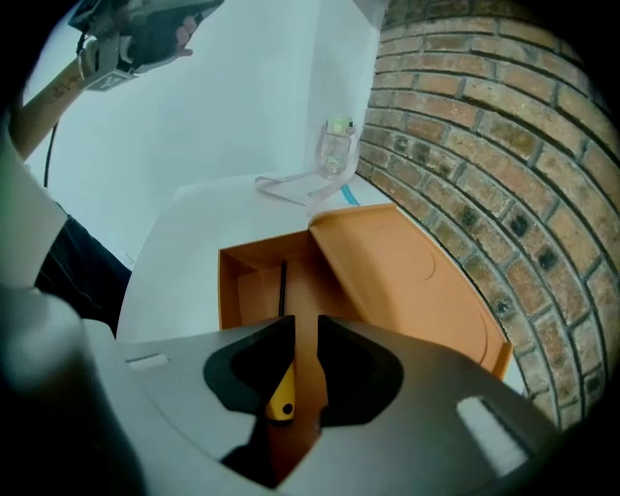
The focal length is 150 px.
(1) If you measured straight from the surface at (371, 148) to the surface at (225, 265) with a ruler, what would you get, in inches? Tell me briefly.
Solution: Roughly 20.2in.
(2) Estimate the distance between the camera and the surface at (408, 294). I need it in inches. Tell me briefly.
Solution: I'd say 4.2in.
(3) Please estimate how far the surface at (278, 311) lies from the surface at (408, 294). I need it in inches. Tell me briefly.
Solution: Roughly 5.3in in a straight line.
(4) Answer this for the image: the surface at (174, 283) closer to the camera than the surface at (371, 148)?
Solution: yep
